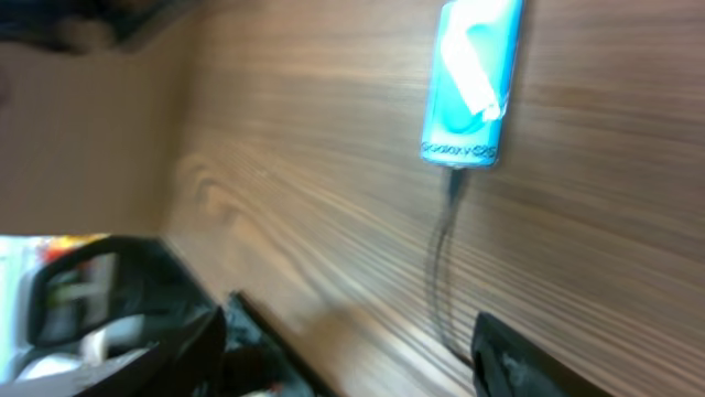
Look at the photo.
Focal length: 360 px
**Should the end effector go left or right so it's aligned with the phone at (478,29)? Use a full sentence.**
The side of the gripper that the phone at (478,29) is on is the right.

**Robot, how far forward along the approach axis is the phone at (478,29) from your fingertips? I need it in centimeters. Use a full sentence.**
The phone at (478,29) lies ahead of the gripper tips, along the gripper axis, by 26.0 cm.

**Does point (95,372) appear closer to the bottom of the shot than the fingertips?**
Yes.

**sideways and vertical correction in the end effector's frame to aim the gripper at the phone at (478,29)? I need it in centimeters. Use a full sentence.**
In the gripper's own frame, pointing the fingers straight at the phone at (478,29) calls for a shift of 10.7 cm to the right and 7.6 cm up.

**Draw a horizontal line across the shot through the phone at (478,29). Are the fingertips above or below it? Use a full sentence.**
The fingertips appear below the phone at (478,29) in the shot.

